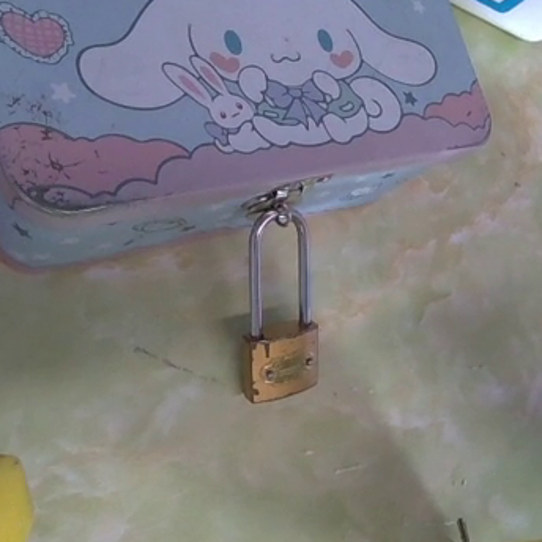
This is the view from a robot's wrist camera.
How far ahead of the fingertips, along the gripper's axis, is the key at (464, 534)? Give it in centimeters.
11 cm

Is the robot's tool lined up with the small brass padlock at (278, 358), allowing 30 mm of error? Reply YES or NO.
NO

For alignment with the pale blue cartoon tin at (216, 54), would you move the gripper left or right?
Left

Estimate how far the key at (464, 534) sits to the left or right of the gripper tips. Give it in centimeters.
6 cm to the right

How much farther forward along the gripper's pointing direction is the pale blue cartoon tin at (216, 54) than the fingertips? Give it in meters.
0.12 m

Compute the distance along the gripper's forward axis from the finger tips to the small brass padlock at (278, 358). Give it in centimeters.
11 cm

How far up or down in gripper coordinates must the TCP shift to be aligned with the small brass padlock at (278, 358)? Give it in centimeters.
7 cm down

